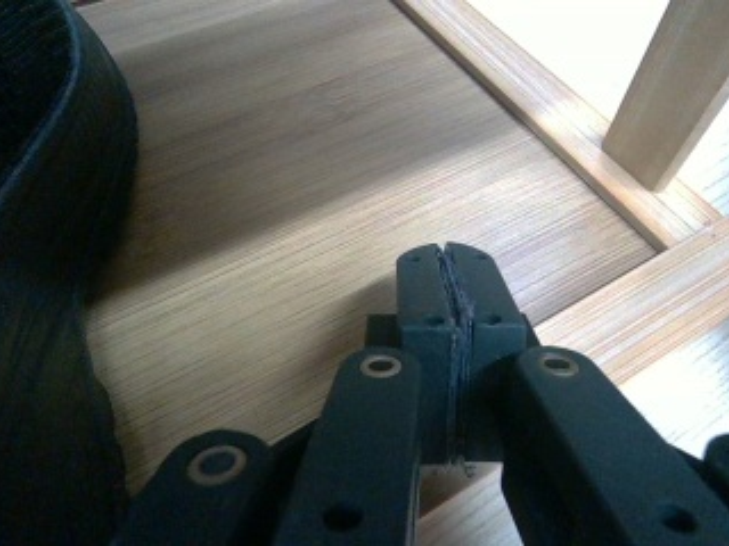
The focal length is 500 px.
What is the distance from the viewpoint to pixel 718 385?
4.16 inches

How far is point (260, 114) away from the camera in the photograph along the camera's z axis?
0.153 m

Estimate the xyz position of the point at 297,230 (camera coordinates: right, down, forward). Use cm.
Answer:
(-1.7, -1.1, 12.9)

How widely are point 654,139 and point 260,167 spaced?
4.07 inches

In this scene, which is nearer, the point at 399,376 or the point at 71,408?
the point at 399,376

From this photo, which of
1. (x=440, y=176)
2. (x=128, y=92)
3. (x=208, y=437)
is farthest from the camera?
(x=128, y=92)

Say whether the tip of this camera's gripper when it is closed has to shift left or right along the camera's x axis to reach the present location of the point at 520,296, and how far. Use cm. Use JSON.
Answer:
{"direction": "right", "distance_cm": 2.1}

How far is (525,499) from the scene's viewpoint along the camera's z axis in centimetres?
6.9

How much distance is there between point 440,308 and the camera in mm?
79

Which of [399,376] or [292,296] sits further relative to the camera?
[292,296]

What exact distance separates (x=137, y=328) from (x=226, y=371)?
24mm

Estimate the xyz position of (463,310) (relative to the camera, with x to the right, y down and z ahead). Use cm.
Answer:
(1.6, 0.6, 7.8)

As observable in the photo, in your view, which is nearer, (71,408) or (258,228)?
(71,408)

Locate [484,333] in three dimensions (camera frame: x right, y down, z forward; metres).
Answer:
(0.018, 0.009, 0.074)

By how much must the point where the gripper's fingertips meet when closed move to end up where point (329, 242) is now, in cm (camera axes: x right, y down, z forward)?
(-2.5, -1.5, 1.4)

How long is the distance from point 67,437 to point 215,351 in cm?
3.2

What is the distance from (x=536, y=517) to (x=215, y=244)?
0.096 meters

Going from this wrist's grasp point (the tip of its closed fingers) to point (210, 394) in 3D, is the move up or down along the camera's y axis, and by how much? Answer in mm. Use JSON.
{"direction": "down", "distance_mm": 18}

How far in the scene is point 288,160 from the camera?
0.467 feet

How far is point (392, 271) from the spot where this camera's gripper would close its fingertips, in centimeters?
1.5

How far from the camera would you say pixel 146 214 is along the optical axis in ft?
0.437

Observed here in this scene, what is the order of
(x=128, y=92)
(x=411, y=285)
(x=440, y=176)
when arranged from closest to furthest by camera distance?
(x=411, y=285), (x=440, y=176), (x=128, y=92)

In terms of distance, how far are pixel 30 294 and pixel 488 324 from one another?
78 millimetres

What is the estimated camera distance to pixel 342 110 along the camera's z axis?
153 millimetres

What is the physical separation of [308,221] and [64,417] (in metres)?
0.068

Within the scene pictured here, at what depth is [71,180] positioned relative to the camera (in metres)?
0.111

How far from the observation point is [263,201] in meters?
0.134
